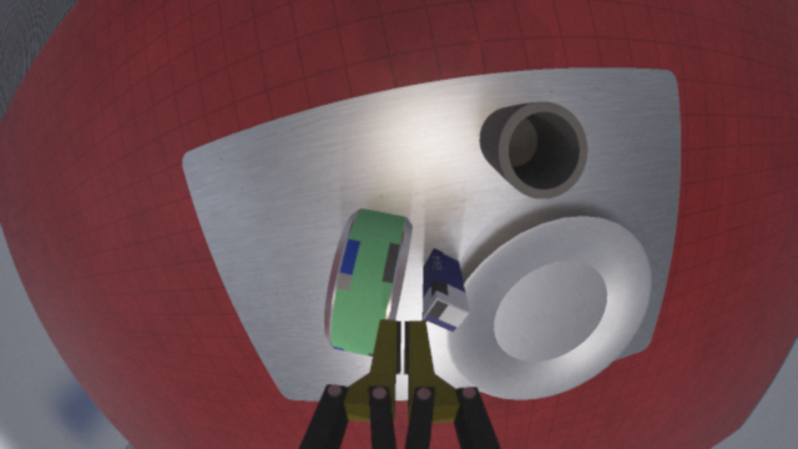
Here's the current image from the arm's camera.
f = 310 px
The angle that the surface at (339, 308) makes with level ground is 11°.
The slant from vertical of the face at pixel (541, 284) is 90°.
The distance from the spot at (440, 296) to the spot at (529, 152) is 109 millimetres.
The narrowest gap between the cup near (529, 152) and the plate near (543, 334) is 32 millimetres.
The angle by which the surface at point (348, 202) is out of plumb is 90°.
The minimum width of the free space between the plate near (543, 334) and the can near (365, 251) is 40 millimetres.
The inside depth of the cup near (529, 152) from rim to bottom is 57 millimetres.
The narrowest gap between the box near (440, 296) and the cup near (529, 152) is 67 millimetres.
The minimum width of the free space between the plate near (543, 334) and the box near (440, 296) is 7 millimetres.
